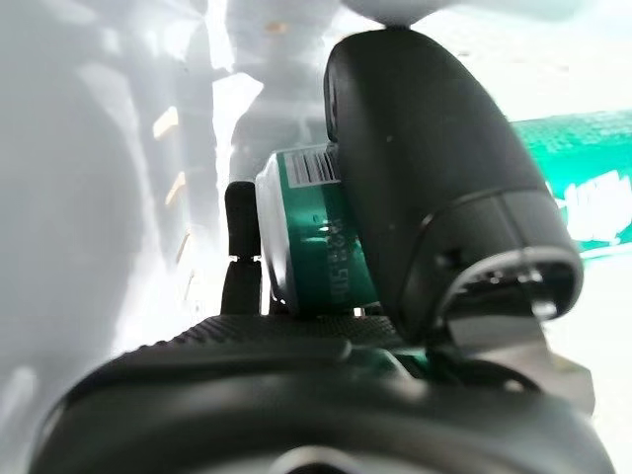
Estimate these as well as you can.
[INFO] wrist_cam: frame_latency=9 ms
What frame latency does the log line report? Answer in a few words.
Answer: 9 ms
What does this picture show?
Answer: A black robotic hand grips a green can above a shiny grey surface, with another green object off to the right.
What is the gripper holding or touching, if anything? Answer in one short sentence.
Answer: It is holding a green can.
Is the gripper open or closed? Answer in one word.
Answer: Closed
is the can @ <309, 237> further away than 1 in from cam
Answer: Yes.
